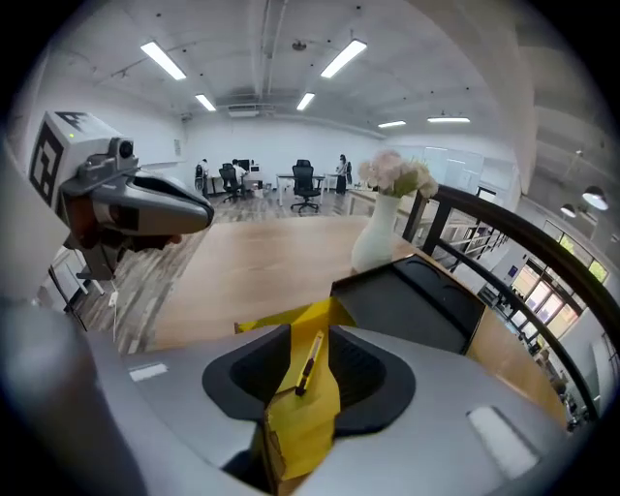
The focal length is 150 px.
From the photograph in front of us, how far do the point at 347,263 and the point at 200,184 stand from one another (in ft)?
18.324

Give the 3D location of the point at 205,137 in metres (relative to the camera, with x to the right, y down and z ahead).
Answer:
(-3.600, -3.953, 3.668)

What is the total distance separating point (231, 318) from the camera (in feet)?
0.794

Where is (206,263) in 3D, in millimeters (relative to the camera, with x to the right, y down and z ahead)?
(-292, 33, 366)

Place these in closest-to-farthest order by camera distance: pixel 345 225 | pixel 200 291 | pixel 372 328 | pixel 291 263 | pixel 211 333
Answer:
pixel 372 328, pixel 211 333, pixel 200 291, pixel 291 263, pixel 345 225

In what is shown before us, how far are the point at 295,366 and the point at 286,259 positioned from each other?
277 mm

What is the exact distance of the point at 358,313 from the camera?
7.79 inches

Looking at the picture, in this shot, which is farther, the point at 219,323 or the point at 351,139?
the point at 351,139

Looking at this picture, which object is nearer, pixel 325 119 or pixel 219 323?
pixel 219 323

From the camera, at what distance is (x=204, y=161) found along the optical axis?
12.214ft

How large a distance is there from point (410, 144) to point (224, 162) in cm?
675.6

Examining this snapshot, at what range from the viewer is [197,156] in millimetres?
3896

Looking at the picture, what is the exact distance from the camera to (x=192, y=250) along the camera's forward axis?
5.762 feet

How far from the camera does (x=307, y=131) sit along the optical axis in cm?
443.9

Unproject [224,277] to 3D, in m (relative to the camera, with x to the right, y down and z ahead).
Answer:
(-0.210, 0.064, 0.327)

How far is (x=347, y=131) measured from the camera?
468.4cm

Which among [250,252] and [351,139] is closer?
[250,252]

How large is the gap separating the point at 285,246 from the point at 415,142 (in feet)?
21.014

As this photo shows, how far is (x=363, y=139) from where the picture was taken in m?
4.971

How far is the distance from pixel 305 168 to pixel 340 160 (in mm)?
2839

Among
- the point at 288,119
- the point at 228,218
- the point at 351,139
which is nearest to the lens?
the point at 228,218

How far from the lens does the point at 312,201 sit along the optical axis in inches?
158.01

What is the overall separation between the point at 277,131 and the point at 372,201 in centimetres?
499.8
